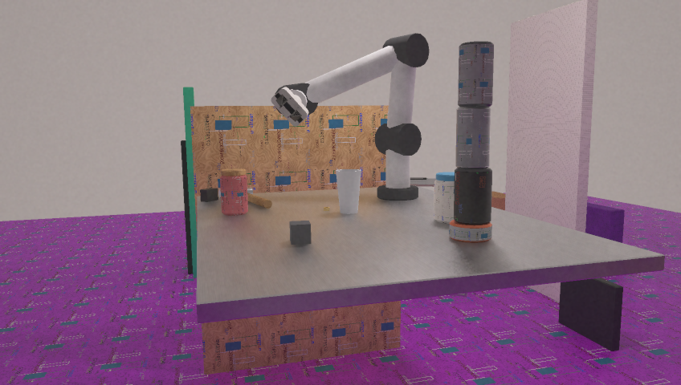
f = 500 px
The scene depth at the block at (209,195) is one hundred fifty-seven centimetres.
From the camera's viewpoint, the closer of the can at (472,196) and the cup at (348,190) is the can.
The block at (209,195) and the cup at (348,190) sit about fifty centimetres from each other.
The distance between the camera and the cube at (300,232) comes out to one hundred centimetres.
